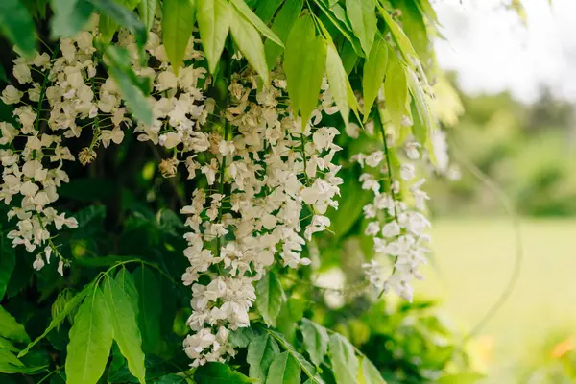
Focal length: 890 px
the green leaflet near (304, 67) longest visible dimension (cm)	7.2
required jaw opening for the green leaflet near (304, 67) (cm)	2.5
the green leaflet near (304, 67) camera range (cm)	56.3
